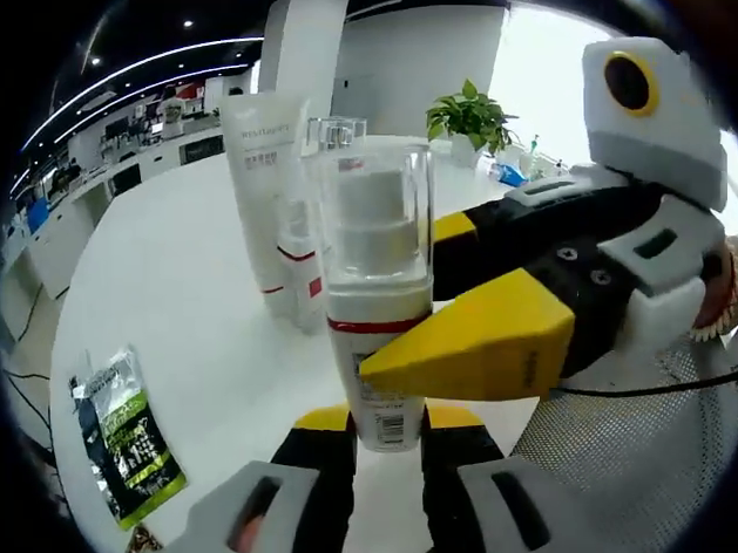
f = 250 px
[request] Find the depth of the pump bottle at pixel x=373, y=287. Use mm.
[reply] 53 millimetres, roughly.
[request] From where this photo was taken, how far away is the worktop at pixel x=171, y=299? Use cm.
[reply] Approximately 21.8 centimetres.
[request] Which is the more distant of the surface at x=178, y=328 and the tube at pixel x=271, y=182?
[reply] The surface at x=178, y=328, by depth.
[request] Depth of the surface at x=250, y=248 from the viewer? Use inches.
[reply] About 6.8 inches from the camera.
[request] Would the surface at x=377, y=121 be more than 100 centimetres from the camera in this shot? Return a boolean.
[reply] true
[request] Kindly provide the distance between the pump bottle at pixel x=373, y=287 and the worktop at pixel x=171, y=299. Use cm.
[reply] Estimated: 28.3 centimetres.
